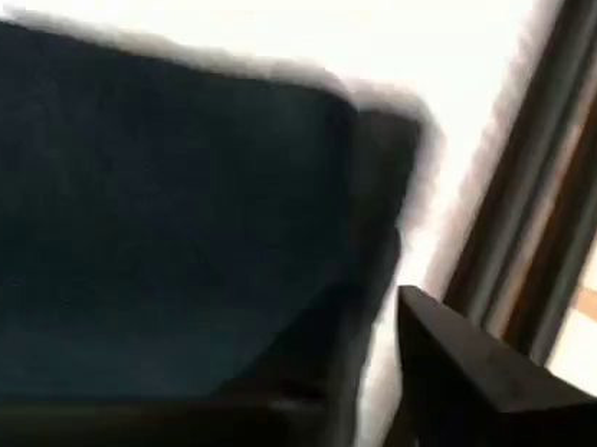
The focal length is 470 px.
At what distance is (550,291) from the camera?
9.30 inches

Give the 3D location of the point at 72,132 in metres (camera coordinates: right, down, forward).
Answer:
(-0.057, -0.023, 0.121)

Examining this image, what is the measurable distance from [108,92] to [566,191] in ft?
0.745

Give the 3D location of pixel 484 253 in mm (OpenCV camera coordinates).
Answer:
(88, 14, 216)

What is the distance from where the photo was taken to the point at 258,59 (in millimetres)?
148

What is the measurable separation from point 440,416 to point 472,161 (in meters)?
0.159

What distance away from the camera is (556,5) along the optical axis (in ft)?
0.768

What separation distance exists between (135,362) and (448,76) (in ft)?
0.557

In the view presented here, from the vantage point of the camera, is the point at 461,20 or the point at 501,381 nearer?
the point at 501,381

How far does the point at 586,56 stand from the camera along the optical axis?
0.225 metres

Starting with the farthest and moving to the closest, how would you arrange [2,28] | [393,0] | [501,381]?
[393,0]
[2,28]
[501,381]

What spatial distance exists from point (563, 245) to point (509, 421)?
214mm

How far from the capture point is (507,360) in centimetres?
6.8

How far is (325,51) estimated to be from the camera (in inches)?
6.50

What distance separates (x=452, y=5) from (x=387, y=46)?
4.5cm

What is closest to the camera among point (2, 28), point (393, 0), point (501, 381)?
point (501, 381)

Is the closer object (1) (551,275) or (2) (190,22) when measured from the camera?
(2) (190,22)

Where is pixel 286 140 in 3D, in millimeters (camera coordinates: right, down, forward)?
(-3, -27, 150)

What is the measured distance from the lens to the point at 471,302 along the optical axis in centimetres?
21.2

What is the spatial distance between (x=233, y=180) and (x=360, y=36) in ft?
0.258

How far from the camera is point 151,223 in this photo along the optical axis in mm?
132

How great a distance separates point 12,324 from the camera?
12.0 cm

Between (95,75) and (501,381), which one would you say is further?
(95,75)
